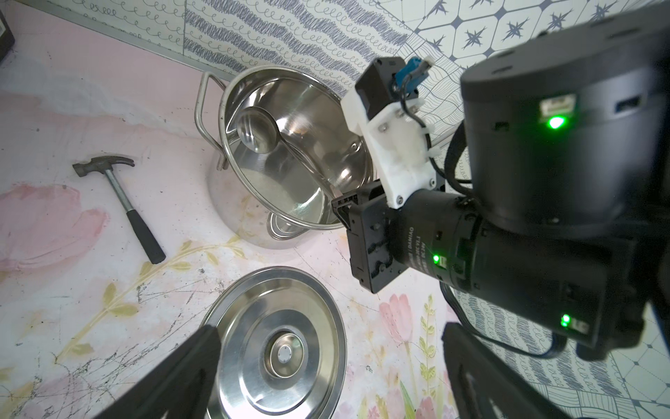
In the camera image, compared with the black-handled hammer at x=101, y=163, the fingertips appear lower.
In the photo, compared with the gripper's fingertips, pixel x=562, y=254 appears higher.
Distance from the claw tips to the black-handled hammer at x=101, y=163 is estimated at 423 millimetres.
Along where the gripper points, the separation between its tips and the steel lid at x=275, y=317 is 210 millimetres.
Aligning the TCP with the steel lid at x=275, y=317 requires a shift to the left.
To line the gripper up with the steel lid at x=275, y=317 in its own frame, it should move 92 millimetres left and 250 millimetres down.
